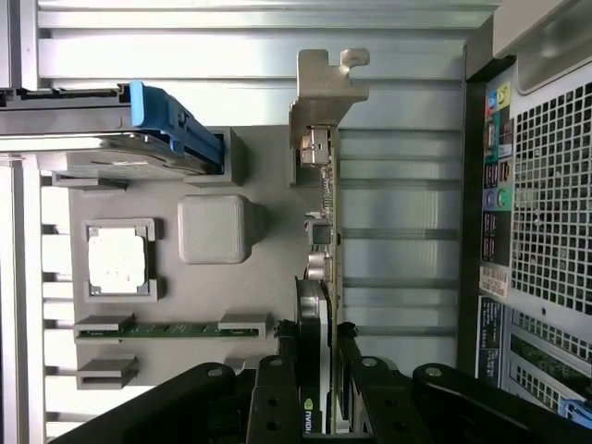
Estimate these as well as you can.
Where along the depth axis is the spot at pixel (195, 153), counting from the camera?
Around 198 millimetres.
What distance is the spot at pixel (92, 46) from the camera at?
Around 295 millimetres.
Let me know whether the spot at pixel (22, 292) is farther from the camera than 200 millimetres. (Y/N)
Y.
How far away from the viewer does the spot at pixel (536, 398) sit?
Around 236 millimetres.
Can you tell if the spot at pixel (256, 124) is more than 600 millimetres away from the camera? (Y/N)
N.
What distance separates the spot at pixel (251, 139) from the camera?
Around 288 millimetres.
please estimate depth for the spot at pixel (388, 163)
Around 291 millimetres.
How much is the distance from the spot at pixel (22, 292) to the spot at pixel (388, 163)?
Around 323 millimetres.
